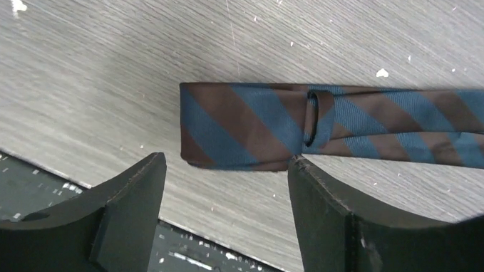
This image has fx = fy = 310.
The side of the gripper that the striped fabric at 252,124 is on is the right.
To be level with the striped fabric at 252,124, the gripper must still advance 4.6 cm.
